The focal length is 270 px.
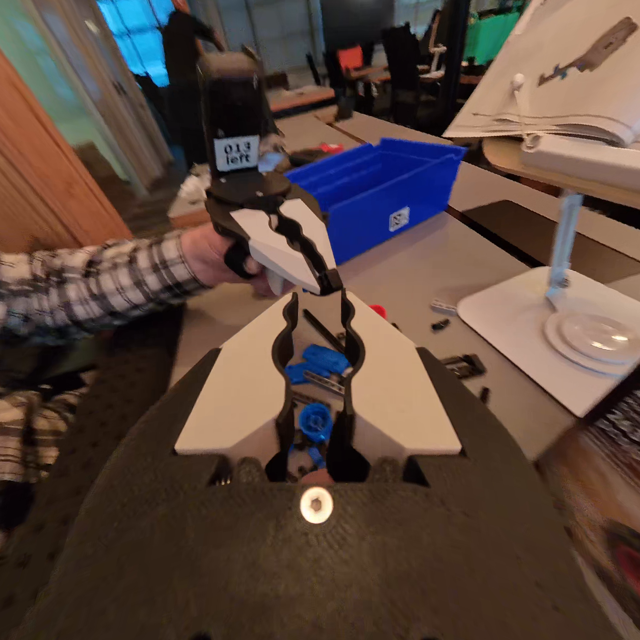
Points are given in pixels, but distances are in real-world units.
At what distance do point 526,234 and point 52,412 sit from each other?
0.74m

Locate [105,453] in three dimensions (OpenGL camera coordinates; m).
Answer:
(-0.209, -0.129, -0.261)

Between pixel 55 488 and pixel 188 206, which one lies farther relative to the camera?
pixel 188 206

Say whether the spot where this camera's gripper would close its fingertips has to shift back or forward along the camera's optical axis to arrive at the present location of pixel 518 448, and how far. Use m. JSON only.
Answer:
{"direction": "back", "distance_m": 0.089}

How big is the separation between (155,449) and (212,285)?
0.29m

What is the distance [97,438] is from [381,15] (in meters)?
7.55

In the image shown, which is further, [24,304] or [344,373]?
[24,304]

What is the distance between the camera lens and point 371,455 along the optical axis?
0.07 meters

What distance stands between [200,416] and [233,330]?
32.9 centimetres

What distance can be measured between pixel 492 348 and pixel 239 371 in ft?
0.98

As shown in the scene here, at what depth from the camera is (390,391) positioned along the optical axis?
77 mm

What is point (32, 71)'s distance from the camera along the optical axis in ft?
8.53

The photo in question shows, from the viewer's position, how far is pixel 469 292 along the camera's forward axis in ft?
1.17

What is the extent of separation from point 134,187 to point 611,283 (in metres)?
4.92

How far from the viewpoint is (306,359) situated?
31.2cm

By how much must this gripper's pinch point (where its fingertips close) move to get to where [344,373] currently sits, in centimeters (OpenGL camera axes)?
(2.6, -7.3, -14.1)

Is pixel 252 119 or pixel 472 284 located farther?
pixel 472 284

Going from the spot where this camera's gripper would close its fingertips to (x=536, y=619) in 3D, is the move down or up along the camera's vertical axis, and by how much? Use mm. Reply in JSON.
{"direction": "down", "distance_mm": 57}

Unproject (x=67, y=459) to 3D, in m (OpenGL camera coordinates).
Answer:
(-0.247, -0.136, -0.262)

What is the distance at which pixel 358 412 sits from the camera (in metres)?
0.07

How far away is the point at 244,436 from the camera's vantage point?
65 millimetres

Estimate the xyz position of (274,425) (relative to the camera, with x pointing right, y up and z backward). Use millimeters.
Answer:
(-12, -27, -69)

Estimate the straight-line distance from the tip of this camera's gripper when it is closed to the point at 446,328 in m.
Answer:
0.23

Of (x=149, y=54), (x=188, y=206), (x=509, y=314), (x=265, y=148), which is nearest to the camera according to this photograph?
(x=509, y=314)

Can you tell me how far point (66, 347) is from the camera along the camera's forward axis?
1.809 feet

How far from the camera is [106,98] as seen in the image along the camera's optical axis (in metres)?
3.54

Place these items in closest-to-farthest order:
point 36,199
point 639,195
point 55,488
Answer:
1. point 639,195
2. point 55,488
3. point 36,199
